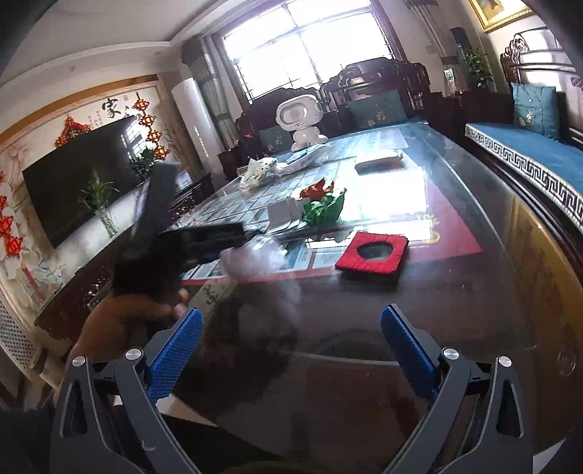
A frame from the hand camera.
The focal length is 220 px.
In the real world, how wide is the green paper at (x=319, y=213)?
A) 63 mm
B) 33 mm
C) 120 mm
A) 63 mm
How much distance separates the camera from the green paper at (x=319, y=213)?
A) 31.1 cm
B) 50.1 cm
A) 31.1 cm
